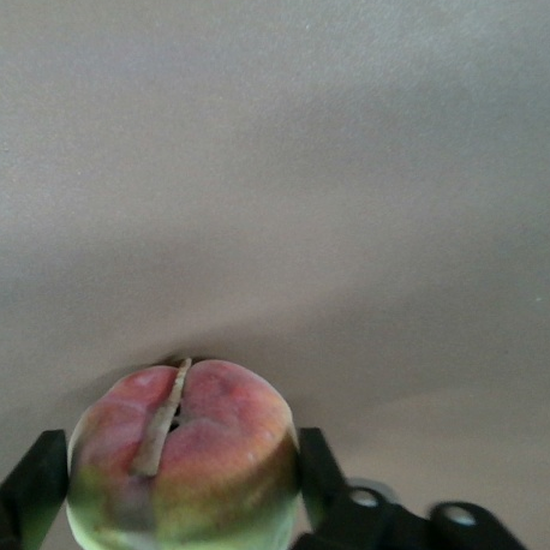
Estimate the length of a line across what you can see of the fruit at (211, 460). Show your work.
Physical size ~ 6.9 cm
Endpoints: (70, 460), (296, 460)
Size in the image = 296 - 70 = 226 px
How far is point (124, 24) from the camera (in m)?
0.15
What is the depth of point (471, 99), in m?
0.16
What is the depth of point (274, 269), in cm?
17.3
